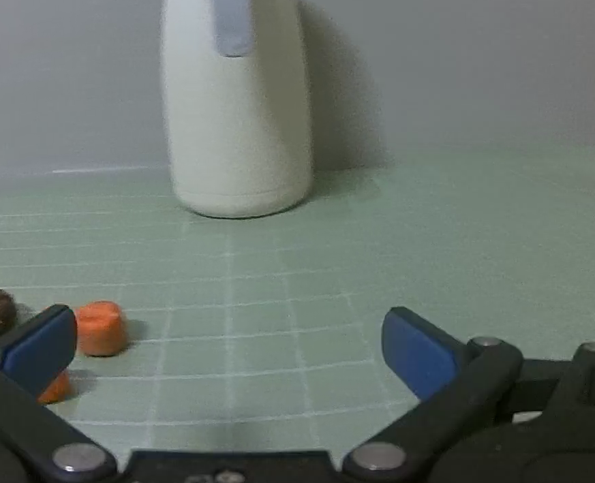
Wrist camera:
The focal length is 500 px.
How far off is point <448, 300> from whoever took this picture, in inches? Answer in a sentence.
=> Looking through the camera, point <448, 300> is about 12.2 inches away.
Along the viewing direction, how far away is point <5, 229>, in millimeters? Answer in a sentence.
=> The camera is separated from point <5, 229> by 425 millimeters.
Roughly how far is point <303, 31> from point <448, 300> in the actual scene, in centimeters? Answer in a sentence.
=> Point <303, 31> and point <448, 300> sit about 32.8 centimeters from each other.
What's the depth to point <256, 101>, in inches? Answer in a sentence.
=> The camera is separated from point <256, 101> by 15.4 inches.
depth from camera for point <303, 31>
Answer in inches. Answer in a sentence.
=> From where the picture was taken, point <303, 31> is about 19.6 inches away.
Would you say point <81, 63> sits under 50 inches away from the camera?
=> yes
